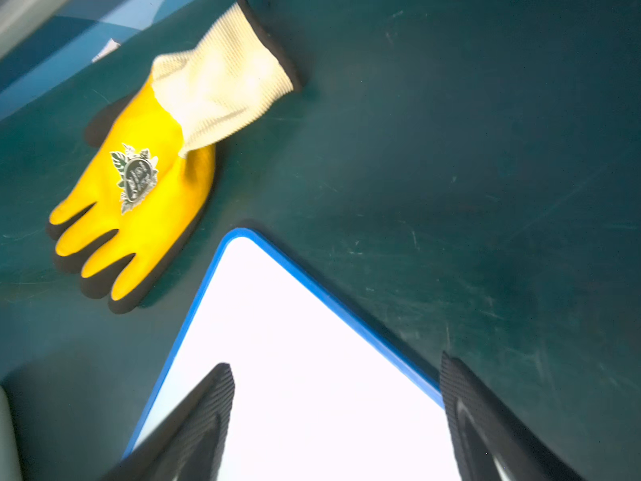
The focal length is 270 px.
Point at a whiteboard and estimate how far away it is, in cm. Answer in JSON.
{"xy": [337, 409], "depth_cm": 14.6}
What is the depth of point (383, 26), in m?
0.144
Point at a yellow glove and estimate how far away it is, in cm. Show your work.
Location: (123, 223)
Edge pixels: (80, 274), (259, 27)
Size in the image = √((259 − 80)² + (274 − 27)²) = 305 px
True size ≈ 20.9 cm
Distance = focal length × true size ÷ size in the image = 270 × 20.9 ÷ 305 = 18.5 cm
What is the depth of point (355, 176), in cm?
14.7
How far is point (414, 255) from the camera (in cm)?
13.3
